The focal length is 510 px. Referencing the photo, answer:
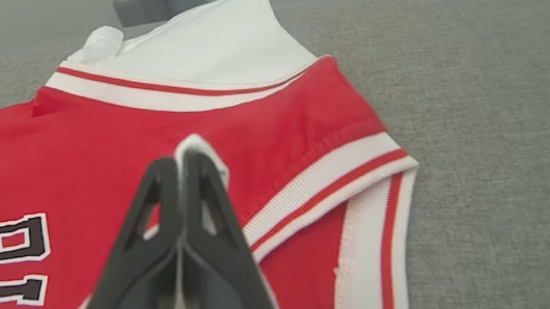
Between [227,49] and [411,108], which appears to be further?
[227,49]

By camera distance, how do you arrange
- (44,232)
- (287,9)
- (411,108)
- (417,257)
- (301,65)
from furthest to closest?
1. (287,9)
2. (301,65)
3. (411,108)
4. (44,232)
5. (417,257)

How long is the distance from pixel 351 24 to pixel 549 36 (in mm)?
90

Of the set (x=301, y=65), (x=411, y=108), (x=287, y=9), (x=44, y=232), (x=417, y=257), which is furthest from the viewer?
(x=287, y=9)

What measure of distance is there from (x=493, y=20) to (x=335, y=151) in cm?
13.0

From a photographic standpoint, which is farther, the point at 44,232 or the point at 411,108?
the point at 411,108

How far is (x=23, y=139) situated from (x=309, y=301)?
0.170 m

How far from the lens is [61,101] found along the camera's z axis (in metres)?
0.257

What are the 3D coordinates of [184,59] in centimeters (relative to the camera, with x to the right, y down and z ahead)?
(-4.9, -5.1, 27.1)

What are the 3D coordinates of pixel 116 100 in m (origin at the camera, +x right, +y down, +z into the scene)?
(-0.079, -0.027, 0.247)

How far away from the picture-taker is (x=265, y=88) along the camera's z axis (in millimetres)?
244

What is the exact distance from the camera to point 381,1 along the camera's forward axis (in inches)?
12.12

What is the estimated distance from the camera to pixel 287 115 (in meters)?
0.211

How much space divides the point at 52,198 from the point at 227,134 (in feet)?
0.277

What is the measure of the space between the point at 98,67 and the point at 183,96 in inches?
2.31

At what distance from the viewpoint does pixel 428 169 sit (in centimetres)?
20.7

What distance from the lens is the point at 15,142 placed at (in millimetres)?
251

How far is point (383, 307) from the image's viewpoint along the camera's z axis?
17.0 cm

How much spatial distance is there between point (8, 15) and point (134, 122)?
20.44 inches

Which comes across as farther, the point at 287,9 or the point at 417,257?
the point at 287,9

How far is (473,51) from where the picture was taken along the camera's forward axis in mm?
253

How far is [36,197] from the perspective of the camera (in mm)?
221

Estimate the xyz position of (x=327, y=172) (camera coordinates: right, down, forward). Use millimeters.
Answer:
(18, 6, 192)
